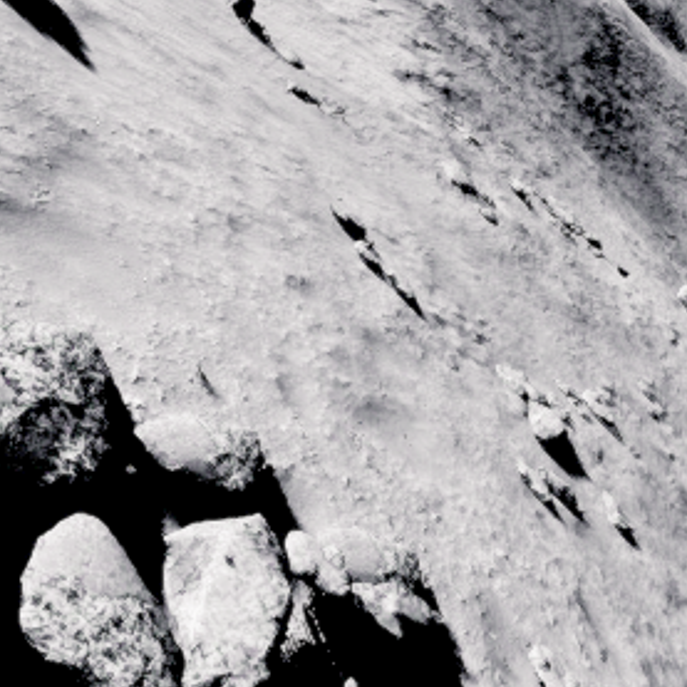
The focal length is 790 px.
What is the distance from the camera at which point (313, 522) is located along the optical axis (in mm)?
6333

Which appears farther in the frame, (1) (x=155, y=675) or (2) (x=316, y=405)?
(2) (x=316, y=405)

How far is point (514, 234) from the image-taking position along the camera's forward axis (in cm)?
2325

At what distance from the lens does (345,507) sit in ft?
22.3

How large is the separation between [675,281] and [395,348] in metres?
45.1

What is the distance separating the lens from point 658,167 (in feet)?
235

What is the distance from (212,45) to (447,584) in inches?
478

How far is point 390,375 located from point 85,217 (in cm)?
405

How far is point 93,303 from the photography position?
6.33 m

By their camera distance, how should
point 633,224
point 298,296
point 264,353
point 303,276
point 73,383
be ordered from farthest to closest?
1. point 633,224
2. point 303,276
3. point 298,296
4. point 264,353
5. point 73,383

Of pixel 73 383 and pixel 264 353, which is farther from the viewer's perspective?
pixel 264 353

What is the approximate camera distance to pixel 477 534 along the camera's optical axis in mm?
7913

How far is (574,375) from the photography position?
17.1m

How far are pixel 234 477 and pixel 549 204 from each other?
29419mm

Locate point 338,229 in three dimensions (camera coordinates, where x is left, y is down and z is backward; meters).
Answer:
(0.06, -1.81, -12.68)

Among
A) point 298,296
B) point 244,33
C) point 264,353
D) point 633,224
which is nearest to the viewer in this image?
point 264,353

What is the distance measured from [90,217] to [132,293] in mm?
943

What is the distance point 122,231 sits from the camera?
7.46 m

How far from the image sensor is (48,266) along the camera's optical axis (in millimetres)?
6264

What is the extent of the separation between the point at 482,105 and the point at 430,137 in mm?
12495

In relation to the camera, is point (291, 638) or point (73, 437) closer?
point (73, 437)

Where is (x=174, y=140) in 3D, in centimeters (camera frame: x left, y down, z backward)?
(213, -259, -1026)

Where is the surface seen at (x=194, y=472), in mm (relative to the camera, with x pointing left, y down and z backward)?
(975, 853, -5246)
